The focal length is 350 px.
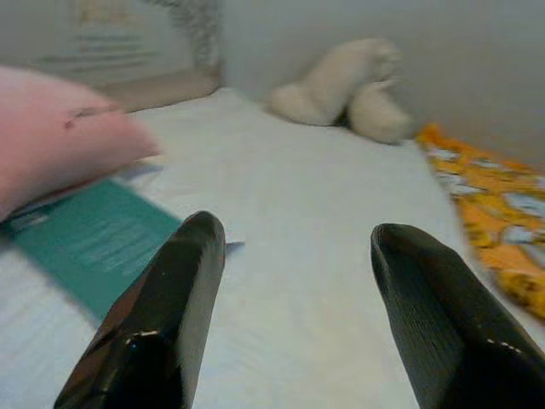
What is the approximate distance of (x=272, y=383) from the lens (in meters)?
0.312

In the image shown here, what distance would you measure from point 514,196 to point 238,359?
2.904 feet

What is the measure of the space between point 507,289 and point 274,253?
331mm

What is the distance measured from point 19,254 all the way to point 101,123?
218 millimetres

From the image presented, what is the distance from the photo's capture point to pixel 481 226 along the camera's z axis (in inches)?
26.50

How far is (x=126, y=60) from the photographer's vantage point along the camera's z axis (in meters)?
0.898

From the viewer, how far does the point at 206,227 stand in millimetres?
89

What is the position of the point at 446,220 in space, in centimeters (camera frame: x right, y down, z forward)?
(35.1, 3.2, 69.5)

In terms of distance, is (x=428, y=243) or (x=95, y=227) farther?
(x=95, y=227)

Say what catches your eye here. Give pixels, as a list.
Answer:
- cream plush toy (340, 84)

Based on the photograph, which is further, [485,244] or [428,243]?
[485,244]

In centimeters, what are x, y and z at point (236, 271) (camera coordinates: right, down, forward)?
(-4.4, 8.3, 42.9)

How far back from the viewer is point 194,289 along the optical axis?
0.067 metres

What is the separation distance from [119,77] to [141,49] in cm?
10.9

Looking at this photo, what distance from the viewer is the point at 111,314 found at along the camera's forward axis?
0.208 ft

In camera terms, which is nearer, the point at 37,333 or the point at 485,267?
the point at 37,333

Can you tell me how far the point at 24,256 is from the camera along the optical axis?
0.364 metres

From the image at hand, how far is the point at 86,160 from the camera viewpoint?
0.479 meters
